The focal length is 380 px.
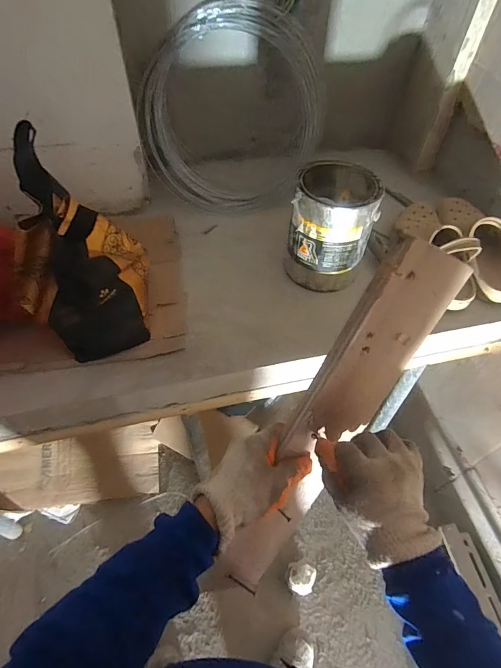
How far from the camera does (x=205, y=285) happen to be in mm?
819

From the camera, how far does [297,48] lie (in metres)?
0.884

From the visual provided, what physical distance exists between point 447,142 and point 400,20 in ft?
1.000

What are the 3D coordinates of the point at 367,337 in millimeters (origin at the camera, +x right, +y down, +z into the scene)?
(114, 4, 365)

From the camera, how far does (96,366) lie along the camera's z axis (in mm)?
671

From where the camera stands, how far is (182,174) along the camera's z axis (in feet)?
3.339

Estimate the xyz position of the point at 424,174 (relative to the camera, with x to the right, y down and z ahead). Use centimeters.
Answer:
(50.4, -46.1, 110.2)

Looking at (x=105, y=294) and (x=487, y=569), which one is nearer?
(x=105, y=294)

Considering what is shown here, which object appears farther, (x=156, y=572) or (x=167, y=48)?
(x=167, y=48)

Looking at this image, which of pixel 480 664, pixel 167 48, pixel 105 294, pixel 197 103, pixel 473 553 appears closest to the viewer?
pixel 480 664

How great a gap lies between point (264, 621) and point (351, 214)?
117.6 cm

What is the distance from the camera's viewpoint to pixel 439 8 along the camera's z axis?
912mm

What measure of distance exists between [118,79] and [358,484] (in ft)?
2.686

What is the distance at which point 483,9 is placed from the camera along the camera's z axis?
81.7cm

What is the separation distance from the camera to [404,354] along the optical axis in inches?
15.56

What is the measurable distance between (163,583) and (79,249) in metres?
0.415

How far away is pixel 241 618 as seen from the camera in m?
1.114

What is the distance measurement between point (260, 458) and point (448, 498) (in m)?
1.115

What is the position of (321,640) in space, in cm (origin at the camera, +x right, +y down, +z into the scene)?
(21.2, 91.6, 108.5)

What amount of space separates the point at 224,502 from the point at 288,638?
994mm

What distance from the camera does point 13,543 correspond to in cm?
124.7

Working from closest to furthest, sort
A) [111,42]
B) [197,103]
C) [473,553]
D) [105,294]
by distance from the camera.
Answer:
[105,294] < [111,42] < [197,103] < [473,553]

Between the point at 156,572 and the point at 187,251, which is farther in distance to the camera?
the point at 187,251
